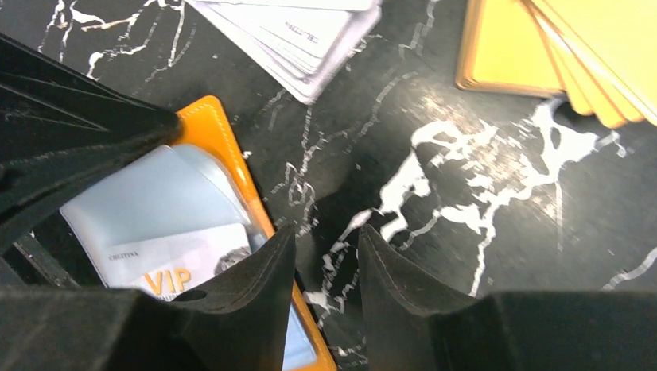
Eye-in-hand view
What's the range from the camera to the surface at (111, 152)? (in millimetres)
Close to 142 millimetres.
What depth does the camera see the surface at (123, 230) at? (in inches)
The camera is 7.1 inches from the surface at (123, 230).
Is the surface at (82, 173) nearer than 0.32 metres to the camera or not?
Yes
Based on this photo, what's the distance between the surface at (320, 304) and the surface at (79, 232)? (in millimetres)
About 135 millimetres apart.
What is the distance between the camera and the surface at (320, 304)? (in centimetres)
Its depth is about 17.8 centimetres.
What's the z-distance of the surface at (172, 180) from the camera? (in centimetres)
About 16.7 centimetres from the camera.
